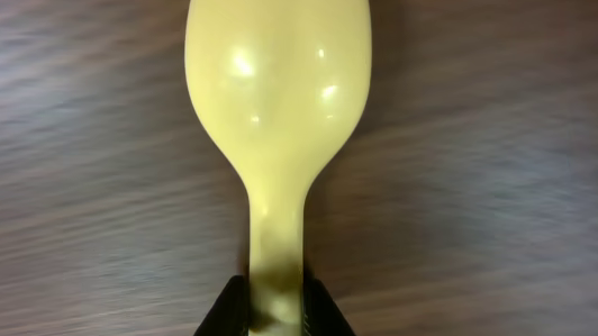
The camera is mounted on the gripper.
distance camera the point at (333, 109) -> 70 millimeters
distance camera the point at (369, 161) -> 83 millimeters
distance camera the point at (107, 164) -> 83 millimeters
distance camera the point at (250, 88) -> 67 millimeters
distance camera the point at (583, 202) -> 88 millimeters
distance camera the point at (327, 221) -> 90 millimeters
